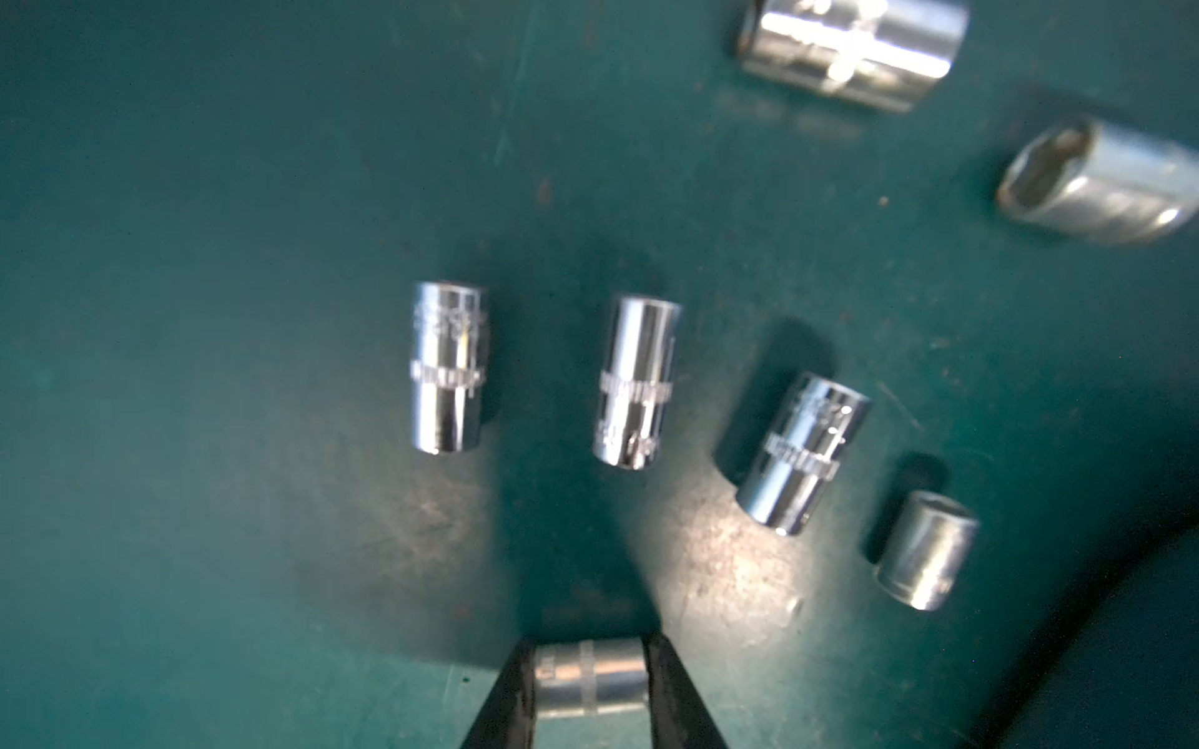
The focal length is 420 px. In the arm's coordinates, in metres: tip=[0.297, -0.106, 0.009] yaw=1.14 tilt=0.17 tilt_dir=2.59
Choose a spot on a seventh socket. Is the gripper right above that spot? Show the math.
Seventh socket: pixel (588, 681)
Spot straight below the gripper: (593, 629)
Error right in the image ≈ -0.001 m
Error up in the image ≈ -0.005 m
Image right, in the arm's axes = (cos(yaw), sin(yaw)) = (cos(1.14), sin(1.14)) = (0.418, 0.909)
Image up, in the arm's axes = (-sin(yaw), cos(yaw)) = (-0.909, 0.418)
Move = error right × image right + error up × image up = -0.001 × (0.418, 0.909) + (-0.005) × (-0.909, 0.418) = (0.004, -0.003) m
Target = tip + move = (0.297, -0.106) + (0.004, -0.003) = (0.301, -0.109) m
Length of the move = √(0.004² + (-0.003)²) = 0.005 m
Lined up (within 0.02 m)? 0.005 < 0.02, so yes
